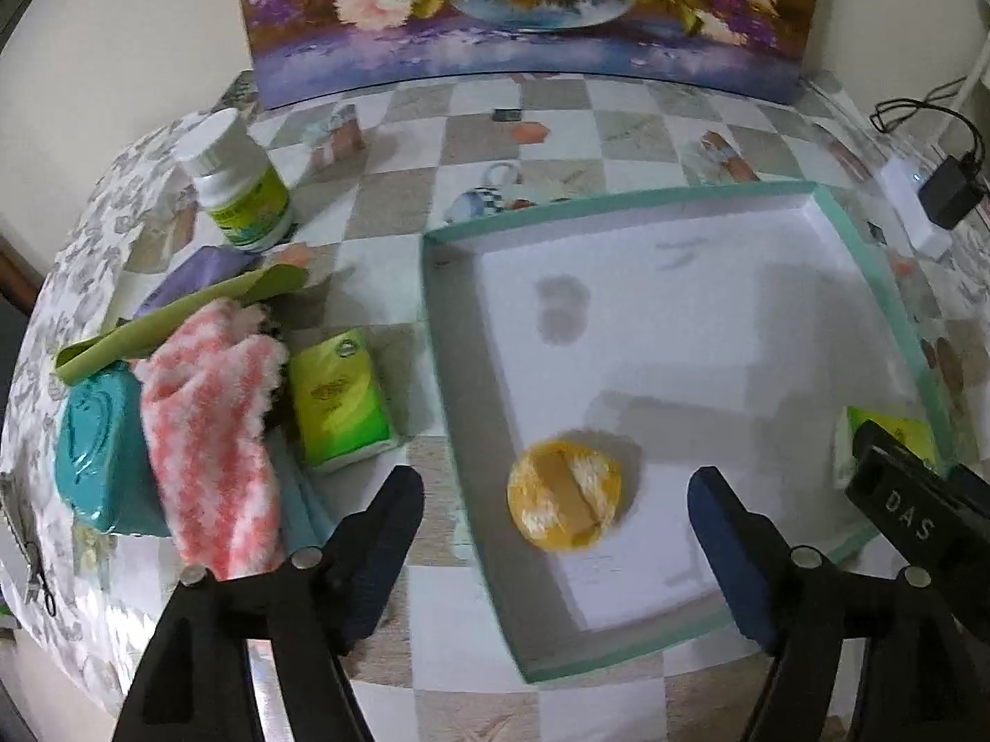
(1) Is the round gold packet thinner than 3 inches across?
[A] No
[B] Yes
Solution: B
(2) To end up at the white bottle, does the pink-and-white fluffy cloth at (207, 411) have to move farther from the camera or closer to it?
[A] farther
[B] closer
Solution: A
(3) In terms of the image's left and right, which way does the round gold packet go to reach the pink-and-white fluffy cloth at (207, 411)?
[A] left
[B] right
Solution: A
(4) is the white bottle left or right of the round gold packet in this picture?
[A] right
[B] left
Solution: B
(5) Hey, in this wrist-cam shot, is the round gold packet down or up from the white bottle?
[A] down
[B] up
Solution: A
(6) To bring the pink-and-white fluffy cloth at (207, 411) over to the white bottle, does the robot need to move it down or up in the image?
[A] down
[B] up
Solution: B
